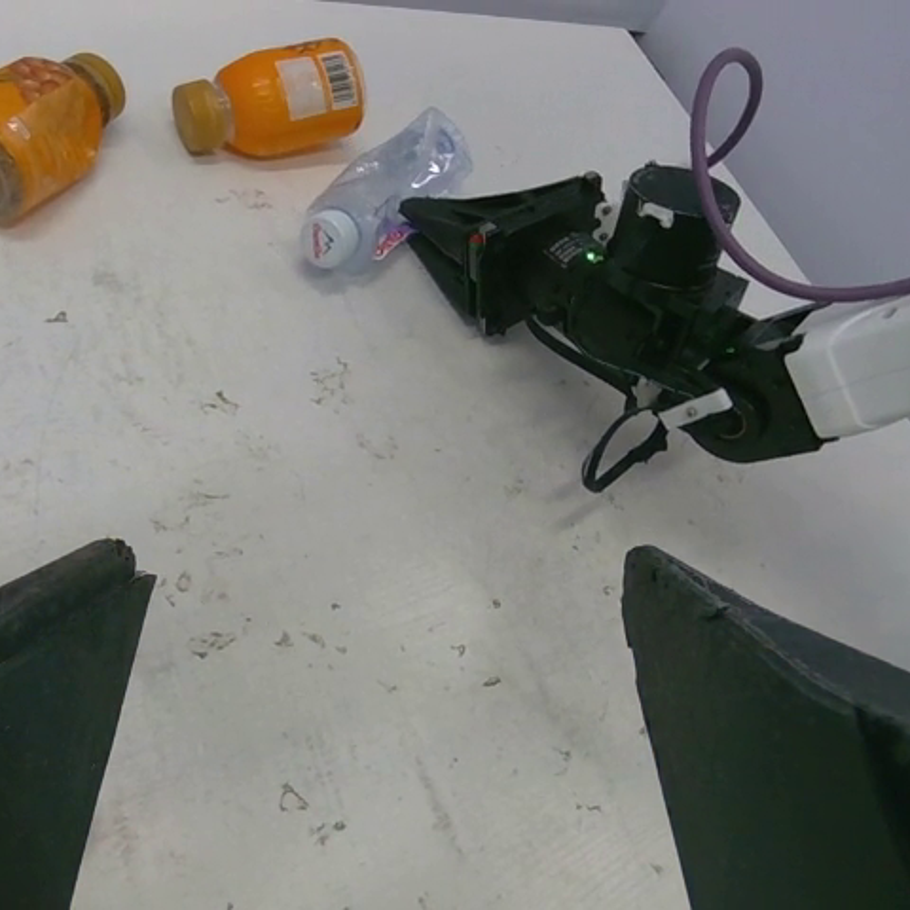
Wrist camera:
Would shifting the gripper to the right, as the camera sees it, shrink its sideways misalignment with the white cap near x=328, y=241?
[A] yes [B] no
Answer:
[B]
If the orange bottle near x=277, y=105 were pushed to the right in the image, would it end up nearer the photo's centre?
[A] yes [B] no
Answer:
[A]
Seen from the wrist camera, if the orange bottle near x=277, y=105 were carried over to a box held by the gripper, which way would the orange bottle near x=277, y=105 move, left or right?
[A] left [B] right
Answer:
[B]
